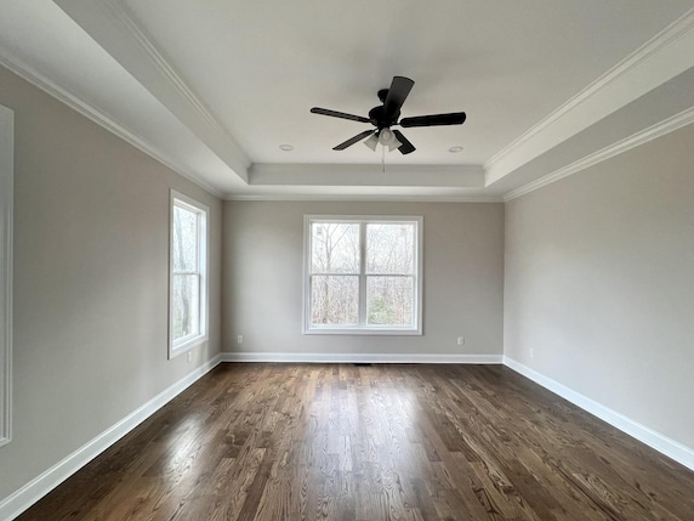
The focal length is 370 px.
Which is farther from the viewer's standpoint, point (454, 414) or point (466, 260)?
point (466, 260)

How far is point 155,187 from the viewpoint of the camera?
356 cm

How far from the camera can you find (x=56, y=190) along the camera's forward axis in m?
2.29

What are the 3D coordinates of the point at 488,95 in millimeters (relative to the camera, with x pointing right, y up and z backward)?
(1090, 1273, -2951)

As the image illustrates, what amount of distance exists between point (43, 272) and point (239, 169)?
98.9 inches

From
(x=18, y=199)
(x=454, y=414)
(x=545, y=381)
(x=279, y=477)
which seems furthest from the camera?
(x=545, y=381)

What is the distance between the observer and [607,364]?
3.52 meters

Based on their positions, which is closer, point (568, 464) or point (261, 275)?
point (568, 464)

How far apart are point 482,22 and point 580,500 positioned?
2.83 metres

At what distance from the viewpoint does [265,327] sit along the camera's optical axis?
5.48m

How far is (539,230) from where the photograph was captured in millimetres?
4722

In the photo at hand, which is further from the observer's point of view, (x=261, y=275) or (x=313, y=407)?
(x=261, y=275)

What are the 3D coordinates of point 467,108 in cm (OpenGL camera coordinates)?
(101, 127, -319)

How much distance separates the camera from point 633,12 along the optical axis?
2.00 metres

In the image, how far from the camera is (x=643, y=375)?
310cm

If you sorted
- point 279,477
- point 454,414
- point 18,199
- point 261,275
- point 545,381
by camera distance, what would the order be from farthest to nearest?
point 261,275, point 545,381, point 454,414, point 279,477, point 18,199

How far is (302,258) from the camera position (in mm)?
5497

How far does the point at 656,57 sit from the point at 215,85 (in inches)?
112

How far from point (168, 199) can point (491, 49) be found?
3169mm

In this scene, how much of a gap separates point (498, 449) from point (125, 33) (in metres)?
3.68

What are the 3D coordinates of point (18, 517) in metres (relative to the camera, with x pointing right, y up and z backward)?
(-1.77, -1.39, -1.93)

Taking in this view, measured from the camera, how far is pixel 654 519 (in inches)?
82.2

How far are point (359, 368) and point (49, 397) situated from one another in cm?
365
